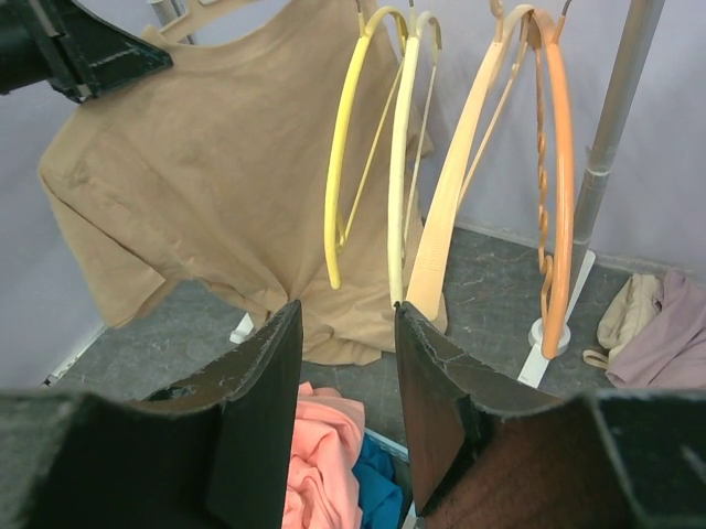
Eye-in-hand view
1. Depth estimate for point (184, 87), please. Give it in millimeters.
Point (184, 87) lies at roughly 433 mm from the camera.
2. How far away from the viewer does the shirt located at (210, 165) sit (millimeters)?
Along the camera's viewing axis, the shirt located at (210, 165) is 483 mm out.
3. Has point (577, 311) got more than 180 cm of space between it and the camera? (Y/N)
N
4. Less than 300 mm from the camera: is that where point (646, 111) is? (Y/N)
N
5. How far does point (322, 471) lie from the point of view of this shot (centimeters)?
The range from the camera to point (322, 471) is 46.3 cm.
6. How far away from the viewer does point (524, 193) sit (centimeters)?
From where the picture was taken, point (524, 193) is about 72.5 cm away.
